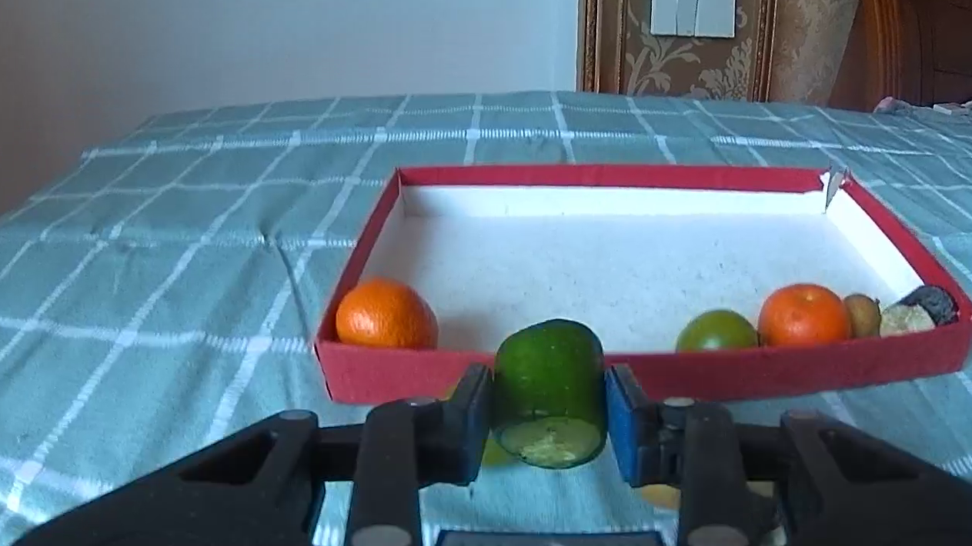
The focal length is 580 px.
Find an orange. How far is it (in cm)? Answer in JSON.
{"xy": [377, 314], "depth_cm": 21.6}
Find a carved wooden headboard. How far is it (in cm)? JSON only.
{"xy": [937, 29], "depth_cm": 108.3}
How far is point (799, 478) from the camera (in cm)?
7.7
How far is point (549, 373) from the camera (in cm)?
13.9
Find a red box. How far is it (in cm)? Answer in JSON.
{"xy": [587, 234], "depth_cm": 35.9}
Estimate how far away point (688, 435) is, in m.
0.090
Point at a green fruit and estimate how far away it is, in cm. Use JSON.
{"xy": [719, 327], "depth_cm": 22.9}
